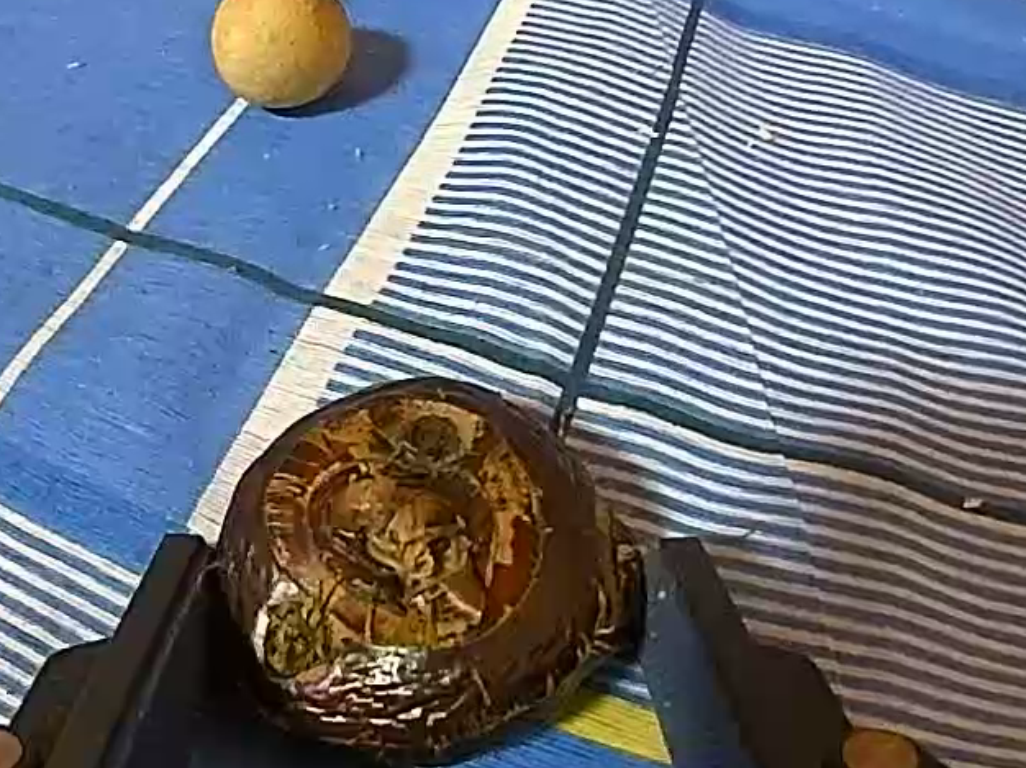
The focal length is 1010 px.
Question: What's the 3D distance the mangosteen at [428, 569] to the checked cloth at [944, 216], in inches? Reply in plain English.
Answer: It's about 4.8 in.

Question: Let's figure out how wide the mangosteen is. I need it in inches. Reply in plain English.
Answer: 1.7 in, roughly.

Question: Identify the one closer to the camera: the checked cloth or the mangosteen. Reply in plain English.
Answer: The mangosteen, by the look of it.

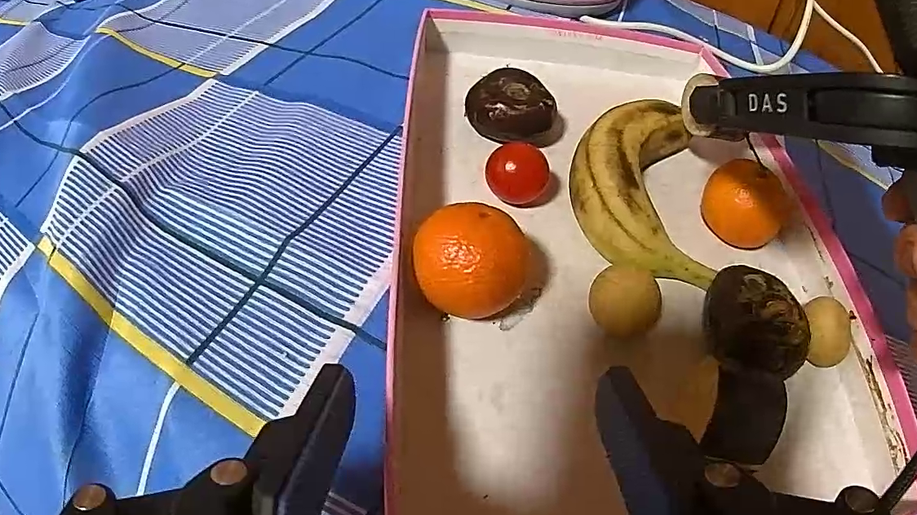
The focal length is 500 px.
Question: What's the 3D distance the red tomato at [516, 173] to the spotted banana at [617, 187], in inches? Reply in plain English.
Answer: It's about 1.6 in.

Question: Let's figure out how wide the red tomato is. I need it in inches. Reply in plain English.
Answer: 1.1 in, roughly.

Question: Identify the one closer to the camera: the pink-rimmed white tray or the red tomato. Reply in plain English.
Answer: The pink-rimmed white tray, by the look of it.

